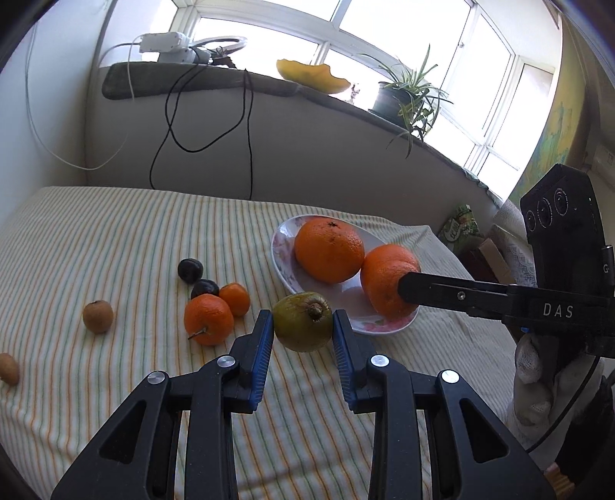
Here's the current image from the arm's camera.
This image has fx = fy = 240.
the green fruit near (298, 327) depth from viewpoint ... 0.111 meters
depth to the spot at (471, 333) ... 0.274 meters
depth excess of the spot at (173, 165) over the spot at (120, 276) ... 0.259 meters
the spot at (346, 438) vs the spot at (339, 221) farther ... the spot at (339, 221)
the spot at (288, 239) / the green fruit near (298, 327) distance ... 0.153 meters
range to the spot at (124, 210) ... 0.231 meters
